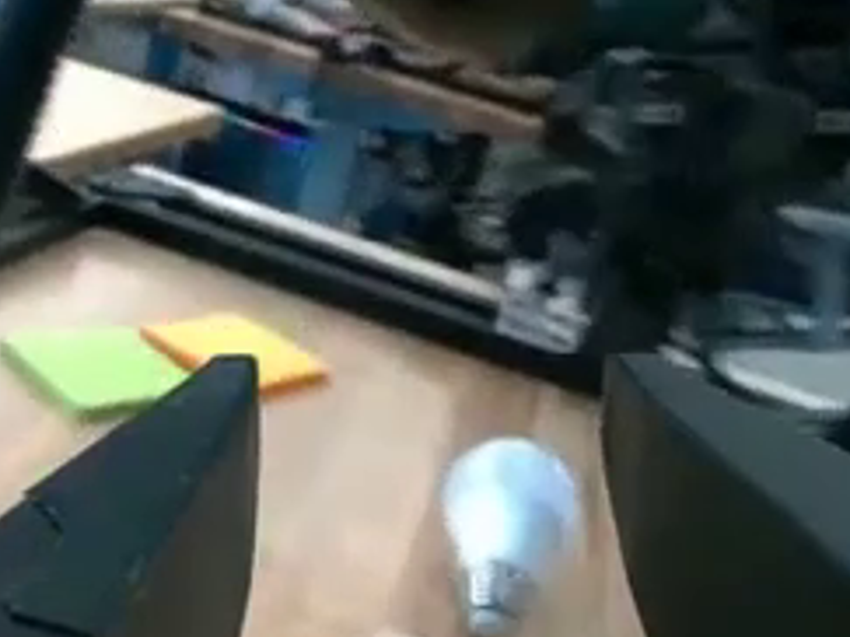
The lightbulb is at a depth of 46.3 centimetres.
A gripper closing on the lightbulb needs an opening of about 5.0 centimetres.
